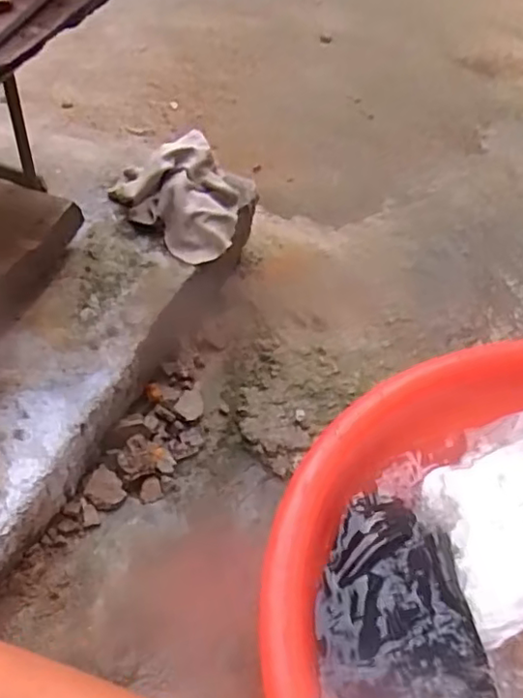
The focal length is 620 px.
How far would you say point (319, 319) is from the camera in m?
0.934

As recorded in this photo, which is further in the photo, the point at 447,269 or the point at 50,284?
the point at 447,269

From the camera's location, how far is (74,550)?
1.990ft

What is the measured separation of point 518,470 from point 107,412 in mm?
426

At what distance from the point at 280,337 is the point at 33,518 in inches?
17.52

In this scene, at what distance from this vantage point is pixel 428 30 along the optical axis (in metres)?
1.628

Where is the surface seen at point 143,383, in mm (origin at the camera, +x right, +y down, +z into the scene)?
(-152, 46, 762)

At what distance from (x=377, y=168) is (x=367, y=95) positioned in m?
0.273

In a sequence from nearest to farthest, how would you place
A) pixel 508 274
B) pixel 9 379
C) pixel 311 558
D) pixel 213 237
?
pixel 311 558 → pixel 9 379 → pixel 213 237 → pixel 508 274

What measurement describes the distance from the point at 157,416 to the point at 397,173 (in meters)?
0.721

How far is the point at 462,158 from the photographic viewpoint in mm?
1293

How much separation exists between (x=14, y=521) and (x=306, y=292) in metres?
0.580

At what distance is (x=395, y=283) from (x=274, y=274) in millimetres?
185

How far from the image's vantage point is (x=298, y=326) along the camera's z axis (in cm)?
91.6

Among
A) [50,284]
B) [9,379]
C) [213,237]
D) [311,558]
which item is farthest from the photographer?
[213,237]

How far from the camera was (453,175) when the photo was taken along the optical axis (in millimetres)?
1245

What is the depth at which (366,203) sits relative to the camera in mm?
1151

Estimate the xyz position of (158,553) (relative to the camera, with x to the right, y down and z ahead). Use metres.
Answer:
(-0.116, 0.226, 0.651)

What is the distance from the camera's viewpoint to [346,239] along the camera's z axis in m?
1.091

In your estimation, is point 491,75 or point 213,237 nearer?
point 213,237

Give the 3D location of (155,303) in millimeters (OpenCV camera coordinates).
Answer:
(-134, -51, 750)

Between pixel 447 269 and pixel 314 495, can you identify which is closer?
pixel 314 495

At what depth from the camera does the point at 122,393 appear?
27.13 inches
